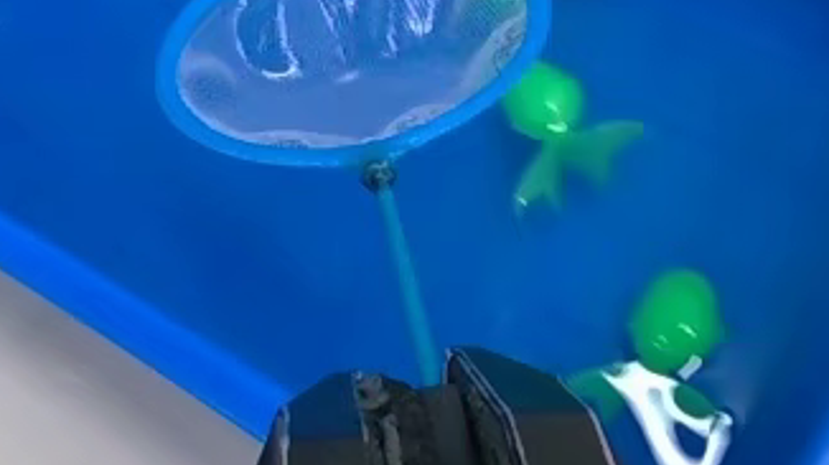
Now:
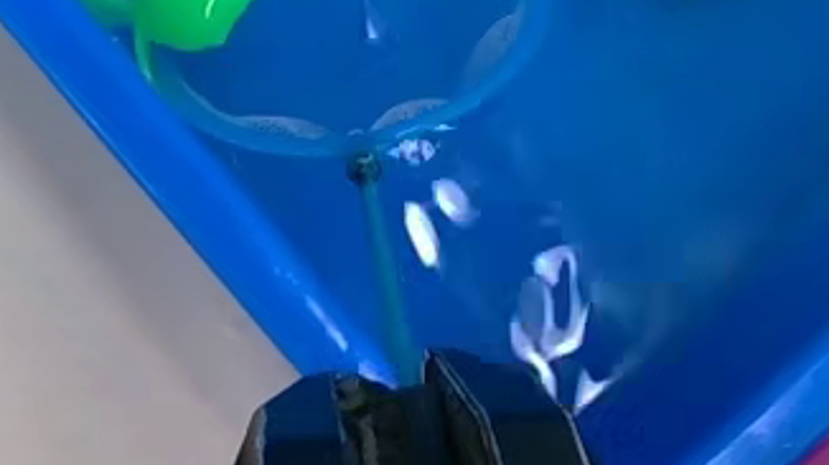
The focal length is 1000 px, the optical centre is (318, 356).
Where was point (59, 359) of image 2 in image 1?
out of view
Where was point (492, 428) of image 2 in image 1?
on the gripper
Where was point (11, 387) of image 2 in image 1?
out of view
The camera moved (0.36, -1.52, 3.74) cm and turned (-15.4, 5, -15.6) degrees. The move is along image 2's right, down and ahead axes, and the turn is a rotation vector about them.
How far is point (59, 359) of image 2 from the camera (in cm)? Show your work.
Match in image 1: out of view, so can't triangulate
Depth by eye: about 20.8 cm
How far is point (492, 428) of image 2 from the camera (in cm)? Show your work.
Match in image 1: it moves with the camera, so can't triangulate
Depth by eye: about 7.3 cm
